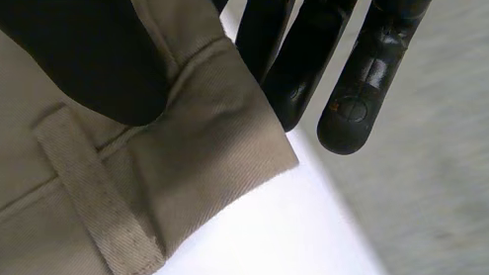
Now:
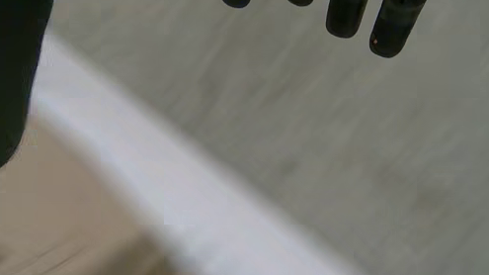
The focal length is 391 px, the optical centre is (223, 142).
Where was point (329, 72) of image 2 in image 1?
[434, 48]
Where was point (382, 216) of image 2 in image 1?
[422, 208]
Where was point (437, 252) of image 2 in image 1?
[460, 261]
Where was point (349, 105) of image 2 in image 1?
[439, 90]
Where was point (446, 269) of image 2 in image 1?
out of view
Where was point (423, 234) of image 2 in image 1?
[454, 240]
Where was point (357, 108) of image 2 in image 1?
[446, 96]
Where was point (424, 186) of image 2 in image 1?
[478, 197]
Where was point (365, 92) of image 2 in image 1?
[463, 83]
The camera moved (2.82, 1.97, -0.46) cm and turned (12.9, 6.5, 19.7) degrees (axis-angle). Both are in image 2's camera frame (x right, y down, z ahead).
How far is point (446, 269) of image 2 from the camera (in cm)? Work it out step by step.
In image 1: out of view, so can't triangulate
Estimated depth ≈ 54.6 cm
